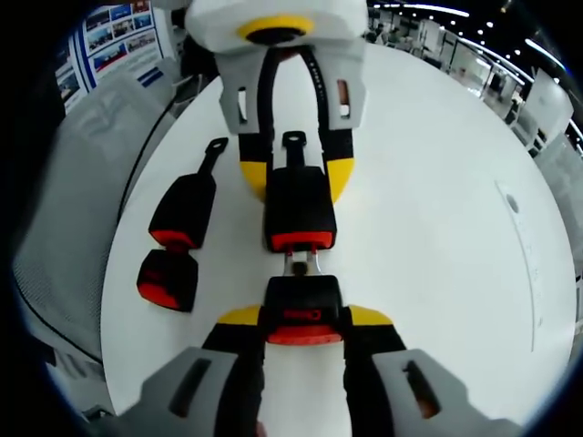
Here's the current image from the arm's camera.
[request] I'd like to know the distance between point [348, 198] and point [356, 174]. Use meters. Just the number.
[reply] 0.035
[request] I'd like to know the distance between point [311, 381] and point [159, 186]. Use meters. Just the number.
[reply] 0.265
[request] I'd like to know the distance between point [260, 174] and point [321, 359]. Use meters. Just the number.
[reply] 0.145
[request] Taking point [260, 174] as the reference, how far behind it is point [218, 216] in depth? Use meters. Just the number.
[reply] 0.031
[request] So how far away from us is point [356, 174] in this picture? Use meters. Just the number.
[reply] 0.193
[request] Depth estimate for point [348, 198], please. Use meters. Just the number.
[reply] 0.178
[request] What depth does the camera see point [159, 186] at? Use meters. Just the number.
[reply] 0.199
[request] Camera distance of point [311, 381]? Use meters. Just the number.
[reply] 0.103
